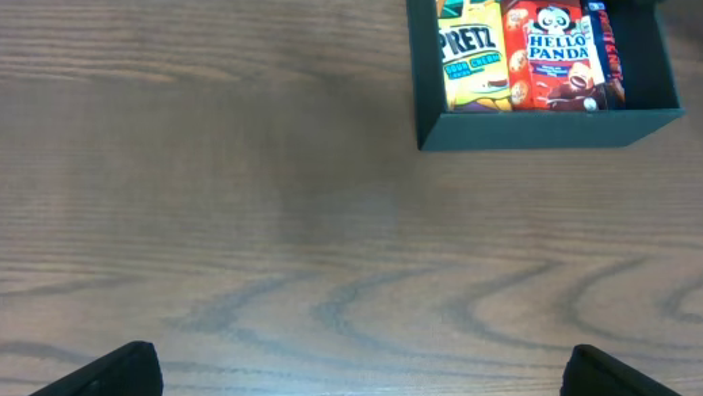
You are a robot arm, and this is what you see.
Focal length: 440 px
In three-dimensional space, how far apart are the spot at pixel (367, 327) and the spot at pixel (653, 91)? Answer in cm.
=> 31.5 centimeters.
How far back from the lens is the spot at pixel (367, 327)? Answer in cm.
=> 36.3 centimeters.
The spot at pixel (501, 10) is how far from the camera? Answer in cm.
=> 41.1 centimeters.
What is the direct line distance between the spot at pixel (263, 267) and the spot at pixel (379, 273)? Answer in cm.
=> 9.9 centimeters.
Distance of the spot at pixel (263, 267) from the lens? Answer in cm.
=> 37.1 centimeters.
Where along the depth axis is the spot at pixel (379, 273), counting from the camera? Answer in cm.
=> 37.5 centimeters.
